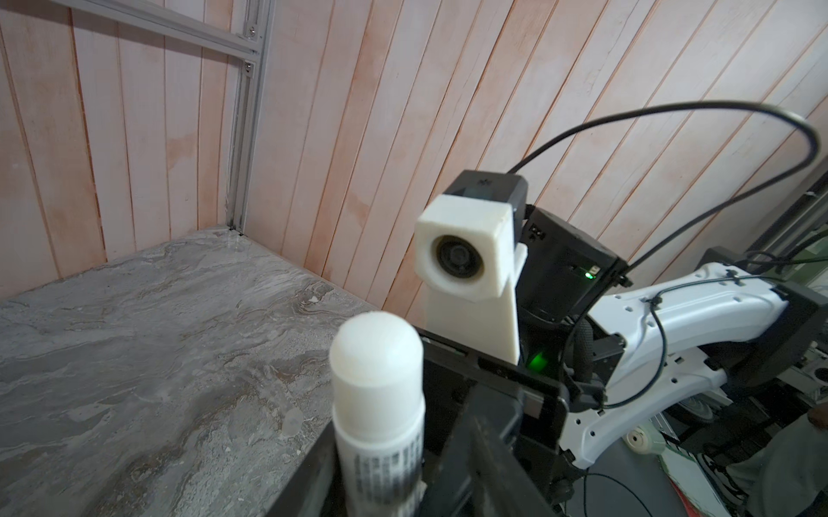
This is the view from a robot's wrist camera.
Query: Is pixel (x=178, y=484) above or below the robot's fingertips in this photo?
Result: below
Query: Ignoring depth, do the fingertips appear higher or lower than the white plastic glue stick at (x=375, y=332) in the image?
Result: lower
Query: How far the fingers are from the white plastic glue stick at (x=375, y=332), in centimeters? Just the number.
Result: 4.2
